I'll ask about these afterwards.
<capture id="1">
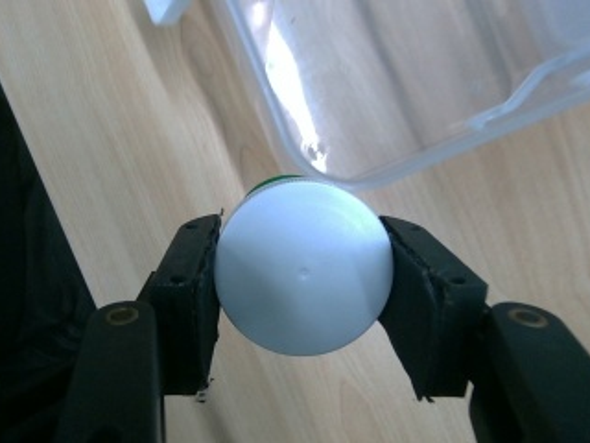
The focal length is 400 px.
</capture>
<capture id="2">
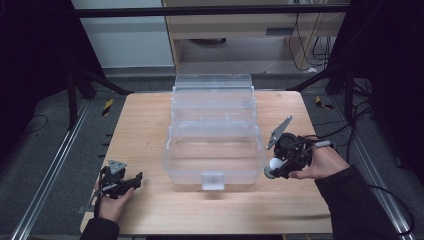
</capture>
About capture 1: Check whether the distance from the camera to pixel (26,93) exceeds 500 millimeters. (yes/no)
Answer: No
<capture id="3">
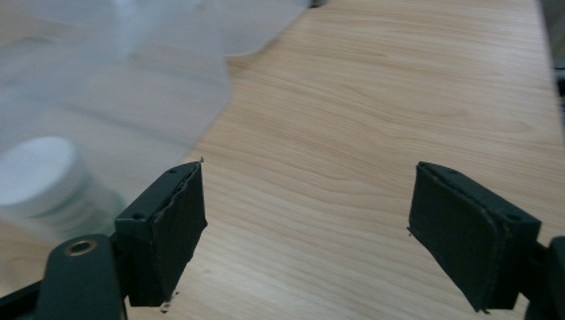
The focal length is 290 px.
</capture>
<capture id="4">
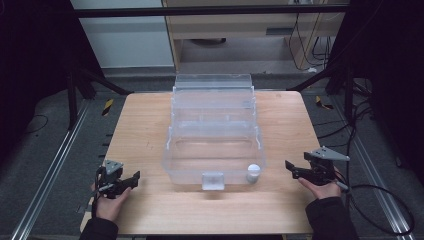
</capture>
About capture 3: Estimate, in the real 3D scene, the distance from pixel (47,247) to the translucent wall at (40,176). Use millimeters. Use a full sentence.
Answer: The real-world distance between pixel (47,247) and the translucent wall at (40,176) is approximately 68 millimeters.
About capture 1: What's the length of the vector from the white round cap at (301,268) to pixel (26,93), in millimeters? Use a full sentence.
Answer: Measured point to point, the white round cap at (301,268) and pixel (26,93) are 267 millimeters apart.
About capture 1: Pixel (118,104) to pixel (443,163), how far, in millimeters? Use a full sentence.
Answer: The straight-line distance between pixel (118,104) and pixel (443,163) is 227 millimeters.
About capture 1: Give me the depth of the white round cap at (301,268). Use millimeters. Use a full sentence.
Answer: The distance between the lens and the white round cap at (301,268) is 87 millimeters.
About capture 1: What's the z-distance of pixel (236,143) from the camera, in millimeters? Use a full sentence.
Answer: Seen from the camera, pixel (236,143) lies at a depth of 271 millimeters.
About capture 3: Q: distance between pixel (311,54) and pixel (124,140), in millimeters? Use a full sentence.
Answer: The distance of pixel (311,54) from pixel (124,140) is about 191 millimeters.
